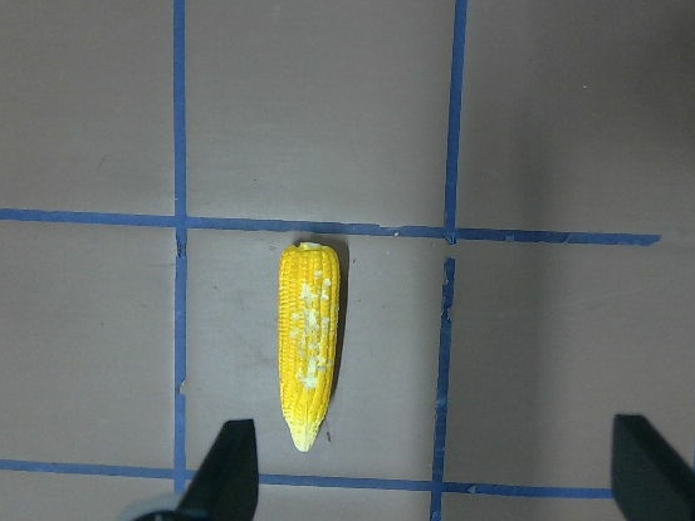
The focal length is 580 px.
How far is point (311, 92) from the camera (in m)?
0.502
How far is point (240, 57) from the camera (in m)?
0.500
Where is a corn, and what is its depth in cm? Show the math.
Position in the image: (309, 338)
Opposite edges: (305, 451), (310, 243)
Size in pixels = √((310 − 305)² + (451 − 243)²) = 208 px
Physical size ≈ 18.4 cm
Distance = focal length × physical size ÷ size in pixels = 580 × 18.4 ÷ 208 = 51.3 cm
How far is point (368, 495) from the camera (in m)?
0.546
